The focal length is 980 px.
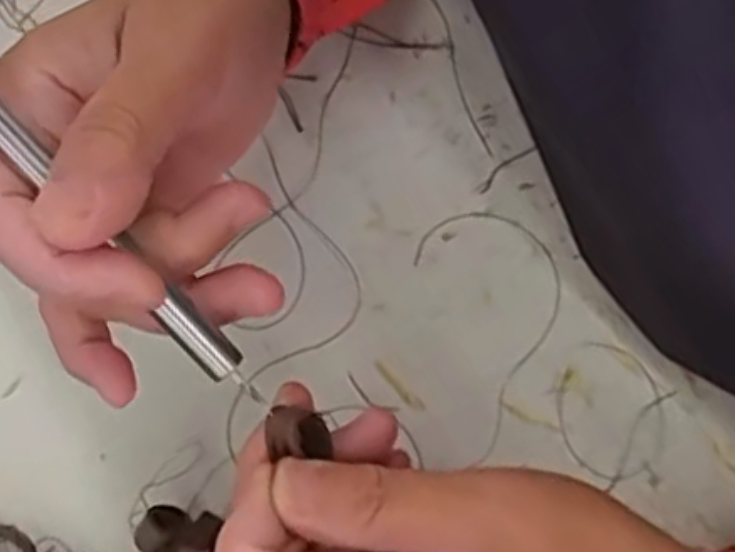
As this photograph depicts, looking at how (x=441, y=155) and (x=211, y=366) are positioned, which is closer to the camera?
(x=211, y=366)

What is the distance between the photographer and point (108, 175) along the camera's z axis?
0.693 ft

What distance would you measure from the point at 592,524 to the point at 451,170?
0.487ft

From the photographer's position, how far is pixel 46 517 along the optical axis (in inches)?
12.84

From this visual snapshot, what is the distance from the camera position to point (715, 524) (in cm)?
33.7

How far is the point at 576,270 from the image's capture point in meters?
0.354

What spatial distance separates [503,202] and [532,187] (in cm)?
1.2

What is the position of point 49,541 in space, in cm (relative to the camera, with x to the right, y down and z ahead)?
(-10.6, 8.8, 32.4)

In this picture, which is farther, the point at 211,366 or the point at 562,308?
the point at 562,308

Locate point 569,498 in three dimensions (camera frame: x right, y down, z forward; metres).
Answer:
(0.048, 0.054, 0.253)

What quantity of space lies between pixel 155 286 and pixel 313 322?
0.421 feet

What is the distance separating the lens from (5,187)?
0.221 meters

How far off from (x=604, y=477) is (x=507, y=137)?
121 mm

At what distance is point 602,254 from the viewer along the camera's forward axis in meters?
0.345

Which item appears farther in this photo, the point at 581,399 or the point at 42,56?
the point at 581,399

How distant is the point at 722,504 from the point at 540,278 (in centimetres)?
9.0

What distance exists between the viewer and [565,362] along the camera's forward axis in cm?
34.6

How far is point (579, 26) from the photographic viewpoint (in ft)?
0.929

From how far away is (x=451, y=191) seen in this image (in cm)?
35.8

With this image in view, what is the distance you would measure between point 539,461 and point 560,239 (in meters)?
0.077

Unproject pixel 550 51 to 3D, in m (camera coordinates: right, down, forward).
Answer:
(0.056, -0.069, 0.302)
